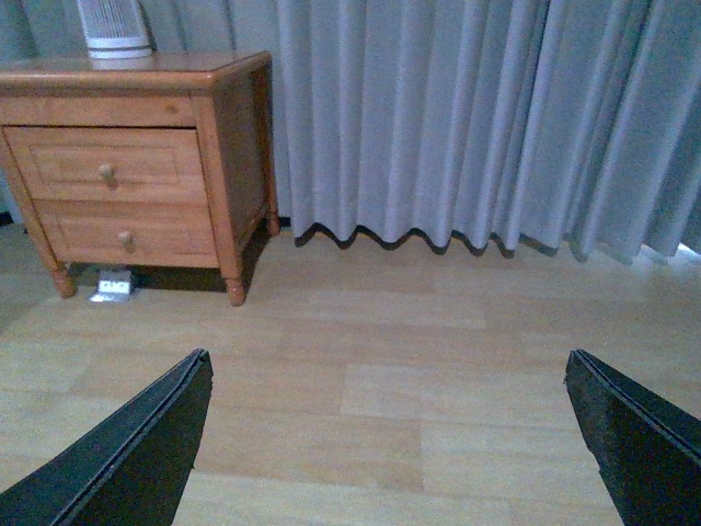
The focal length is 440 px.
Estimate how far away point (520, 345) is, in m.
0.922
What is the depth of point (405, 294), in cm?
108.6
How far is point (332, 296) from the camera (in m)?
1.078
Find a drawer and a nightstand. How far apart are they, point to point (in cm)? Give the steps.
Drawer: at (67, 163), depth ≈ 83.4 cm
Nightstand: at (137, 159), depth ≈ 81.7 cm
Gap in the image plane ≈ 14.5 cm
Depth gap = 83.4 − 81.7 = 1.7 cm
Distance = √(gap in the image plane² + depth gap²) = √(14.5² + 1.7²) = 14.6 cm
